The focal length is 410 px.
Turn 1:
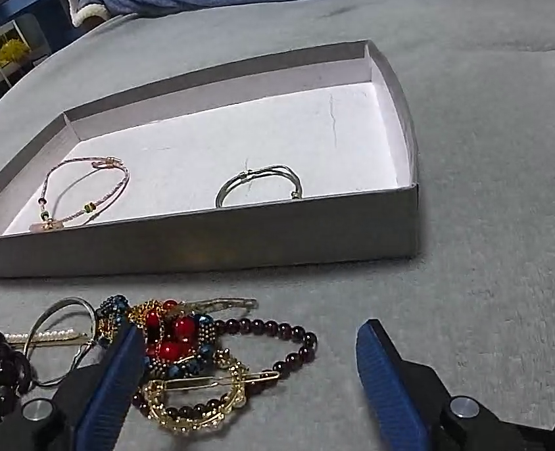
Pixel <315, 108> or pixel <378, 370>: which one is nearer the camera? pixel <378, 370>
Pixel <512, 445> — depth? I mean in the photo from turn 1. 0.065 m
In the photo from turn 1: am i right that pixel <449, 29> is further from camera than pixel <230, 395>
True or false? true
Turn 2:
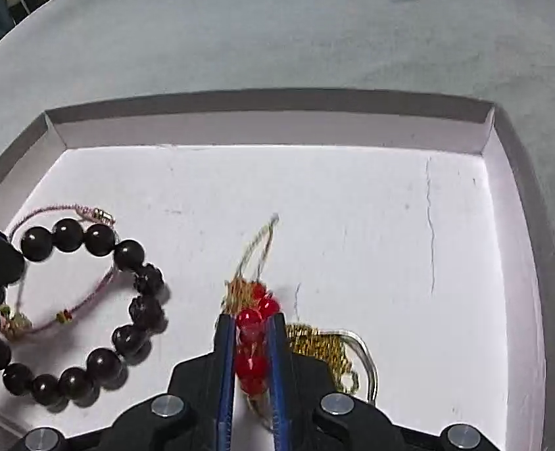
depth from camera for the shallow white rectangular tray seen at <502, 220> 0.166 m
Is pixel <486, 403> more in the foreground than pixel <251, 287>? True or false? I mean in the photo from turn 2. true
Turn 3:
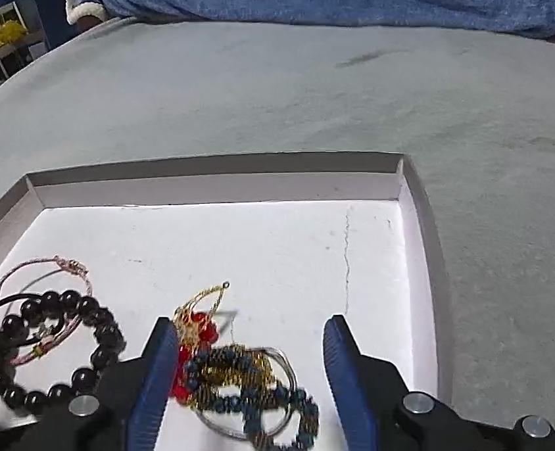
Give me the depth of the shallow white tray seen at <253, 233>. 0.246 m
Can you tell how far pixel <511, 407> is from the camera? 0.144 m
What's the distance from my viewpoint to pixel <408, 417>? 0.072 m
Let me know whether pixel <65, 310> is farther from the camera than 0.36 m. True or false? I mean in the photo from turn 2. false
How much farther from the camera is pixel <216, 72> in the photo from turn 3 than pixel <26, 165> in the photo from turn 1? 0.211 m
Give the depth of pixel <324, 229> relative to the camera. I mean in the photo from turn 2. 0.186 m
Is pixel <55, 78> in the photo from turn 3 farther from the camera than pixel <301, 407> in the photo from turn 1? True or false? true
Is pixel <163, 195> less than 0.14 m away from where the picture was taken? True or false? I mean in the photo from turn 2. false
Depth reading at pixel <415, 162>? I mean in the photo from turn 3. 0.293 m
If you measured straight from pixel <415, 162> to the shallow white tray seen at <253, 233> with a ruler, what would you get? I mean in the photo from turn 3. 0.140 m
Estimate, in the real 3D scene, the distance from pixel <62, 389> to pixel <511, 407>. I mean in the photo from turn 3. 0.208 m
